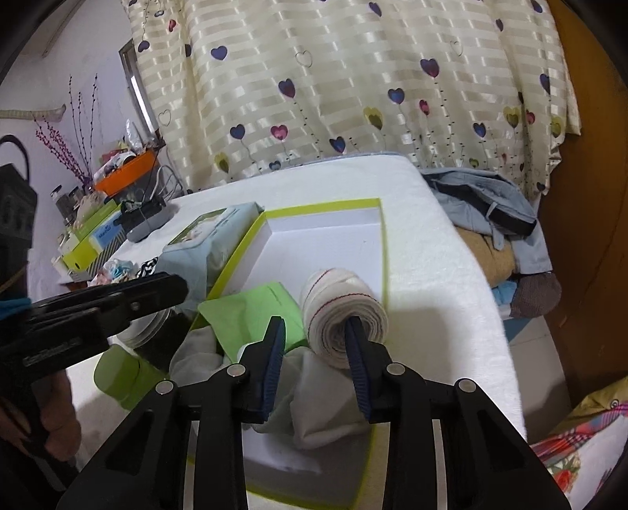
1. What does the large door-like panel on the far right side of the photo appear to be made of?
It appears to be made of brown wood.
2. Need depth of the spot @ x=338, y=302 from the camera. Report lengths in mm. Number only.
118
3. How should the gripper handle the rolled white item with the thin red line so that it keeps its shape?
It should be grasped gently around its sides so that the roll is neither crushed nor unwound.
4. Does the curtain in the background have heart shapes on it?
Yes, the curtain is decorated with heart shapes.
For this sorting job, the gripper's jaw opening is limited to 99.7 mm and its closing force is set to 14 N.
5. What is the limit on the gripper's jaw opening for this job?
The jaw opening is limited to 99.7 mm.
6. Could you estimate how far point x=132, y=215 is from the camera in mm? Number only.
474
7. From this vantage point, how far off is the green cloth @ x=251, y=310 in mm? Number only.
198
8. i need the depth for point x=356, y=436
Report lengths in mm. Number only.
119
